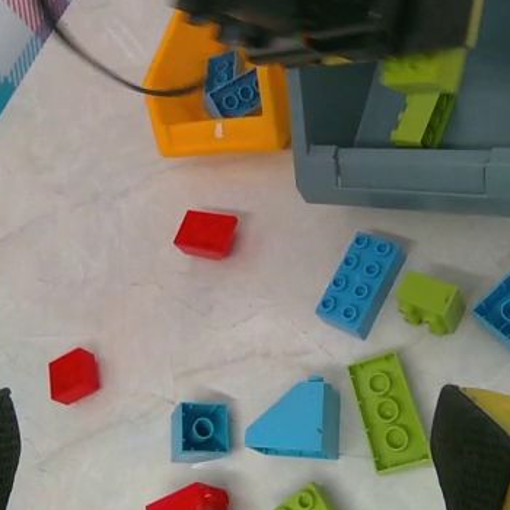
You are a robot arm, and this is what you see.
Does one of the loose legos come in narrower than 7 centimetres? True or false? True
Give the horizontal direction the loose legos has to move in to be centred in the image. Left
